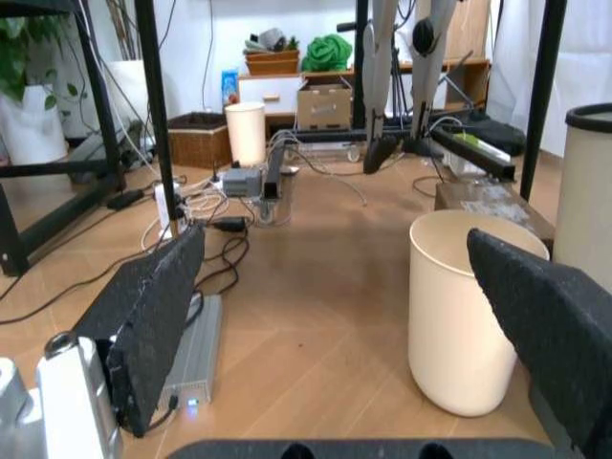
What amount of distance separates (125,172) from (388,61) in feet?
5.557

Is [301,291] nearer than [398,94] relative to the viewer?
Yes

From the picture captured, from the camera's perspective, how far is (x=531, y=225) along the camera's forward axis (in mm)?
698

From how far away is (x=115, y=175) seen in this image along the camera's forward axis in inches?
65.06

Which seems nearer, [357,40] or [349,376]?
[349,376]

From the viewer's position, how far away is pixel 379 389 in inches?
25.46

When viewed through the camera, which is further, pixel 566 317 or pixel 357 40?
pixel 357 40

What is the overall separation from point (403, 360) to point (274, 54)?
74.89 inches

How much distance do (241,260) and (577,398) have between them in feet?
3.410

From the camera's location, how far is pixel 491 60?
2.154m

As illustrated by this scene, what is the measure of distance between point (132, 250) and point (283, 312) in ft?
2.261

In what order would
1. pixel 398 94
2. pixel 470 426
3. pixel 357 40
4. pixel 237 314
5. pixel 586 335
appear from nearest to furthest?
pixel 586 335 → pixel 470 426 → pixel 237 314 → pixel 357 40 → pixel 398 94

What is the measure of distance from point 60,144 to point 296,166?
188.2 centimetres

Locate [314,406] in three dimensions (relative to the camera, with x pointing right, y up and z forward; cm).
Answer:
(2.1, -26.1, 62.3)

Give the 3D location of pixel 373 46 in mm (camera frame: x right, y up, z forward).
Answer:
(240, 483, 1056)

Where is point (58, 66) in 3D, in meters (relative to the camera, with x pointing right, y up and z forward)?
(-1.921, 0.987, 2.396)

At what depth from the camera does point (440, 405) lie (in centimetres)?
58.6

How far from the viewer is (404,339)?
752 mm

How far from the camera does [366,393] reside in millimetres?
643

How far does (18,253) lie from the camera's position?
3.474 feet

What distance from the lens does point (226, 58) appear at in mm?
2447

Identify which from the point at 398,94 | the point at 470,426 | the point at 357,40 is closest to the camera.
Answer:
the point at 470,426

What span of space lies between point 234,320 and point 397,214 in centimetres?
77.6
